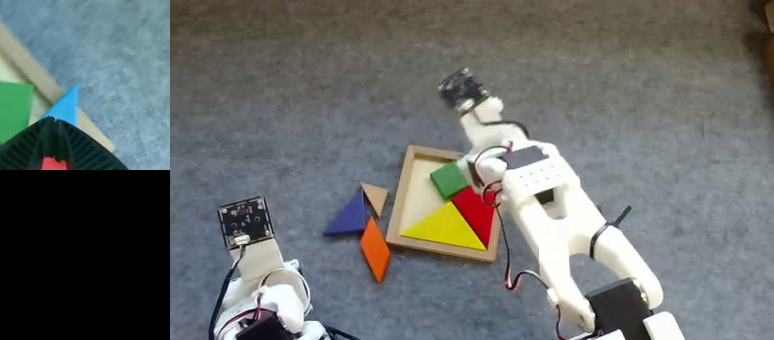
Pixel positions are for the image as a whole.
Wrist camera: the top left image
The scene depth at point (146,158) is 17 cm.
The light blue triangle @ (64,104) sits 14 cm from the camera.
The estimated depth of point (102,88) from the camera is 17 cm.
The estimated depth of point (148,35) from the camera is 17 cm.
